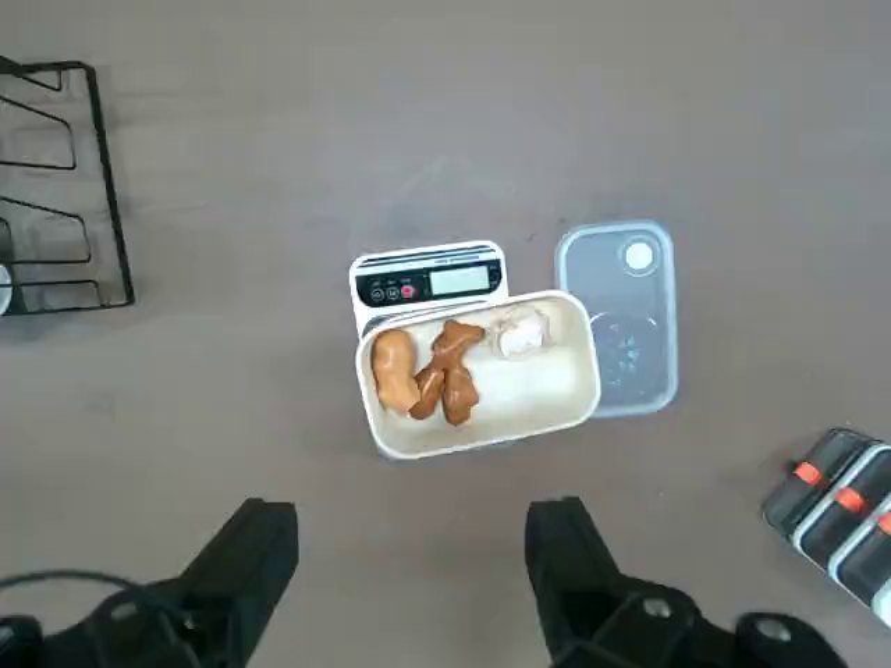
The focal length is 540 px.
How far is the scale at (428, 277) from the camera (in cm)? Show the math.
Physical size ≈ 14.8 cm
Edges: (353, 296), (505, 273)
Size in pixels = √((505 − 353)² + (296 − 273)²) = 154 px
Depth = focal length × physical size / size in pixels = 540 × 14.8 / 154 = 51.9 cm
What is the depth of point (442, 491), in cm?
56.7
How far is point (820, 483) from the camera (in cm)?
52.9
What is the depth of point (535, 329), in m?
0.481
